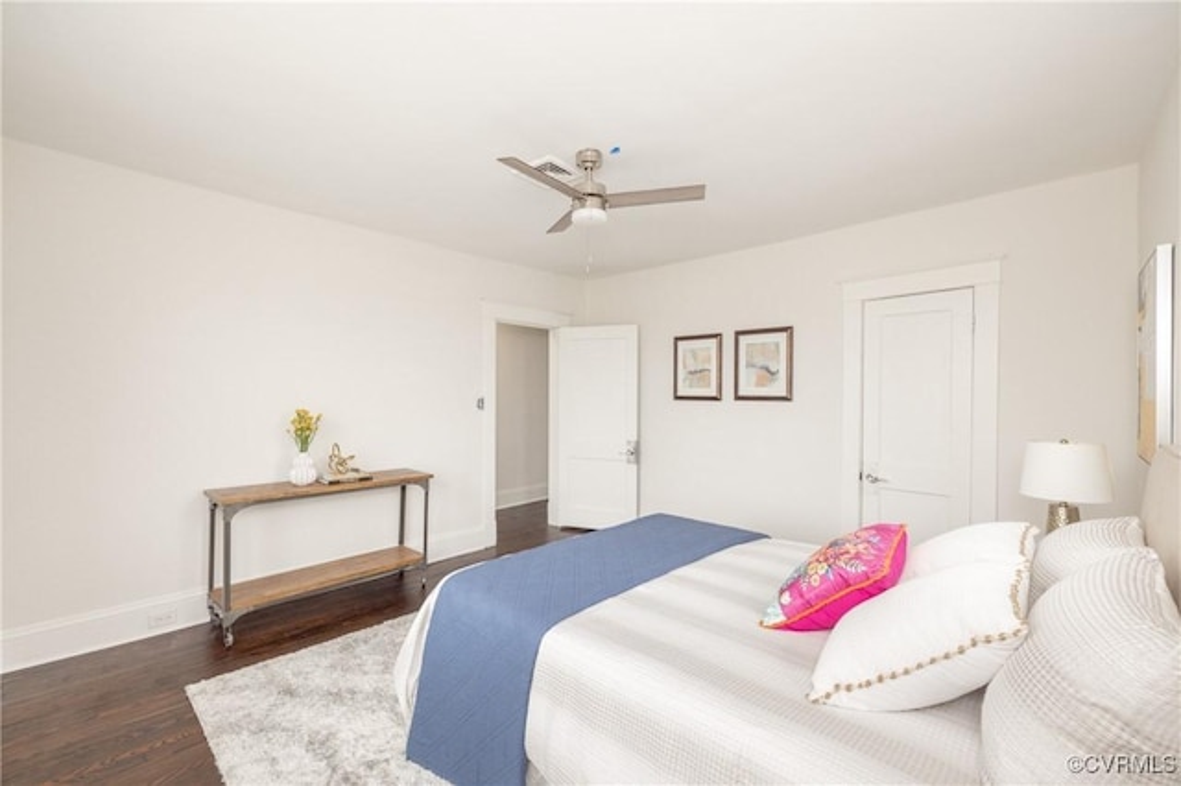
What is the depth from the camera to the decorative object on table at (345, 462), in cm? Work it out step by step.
Opposite edges: (319, 474), (372, 474)
True span parallel to the image plane ~ 34.9 cm
Apparent span = 372 - 319 = 53 px
Focal length ~ 530 px
Depth = focal length * true span / apparent span = 530 * 34.9 / 53 = 349.0 cm
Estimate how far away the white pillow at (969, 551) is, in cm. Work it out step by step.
Opposite edges: (907, 558), (1036, 536)
True span parallel to the image plane ~ 37.8 cm
Apparent span = sqrt((1036 - 907)**2 + (558 - 536)**2) = 131 px
Depth = focal length * true span / apparent span = 530 * 37.8 / 131 = 152.9 cm
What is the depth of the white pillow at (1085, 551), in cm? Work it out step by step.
Opposite edges: (1030, 574), (1139, 519)
True span parallel to the image plane ~ 32.2 cm
Apparent span = sqrt((1139 - 1030)**2 + (574 - 519)**2) = 122 px
Depth = focal length * true span / apparent span = 530 * 32.2 / 122 = 139.9 cm
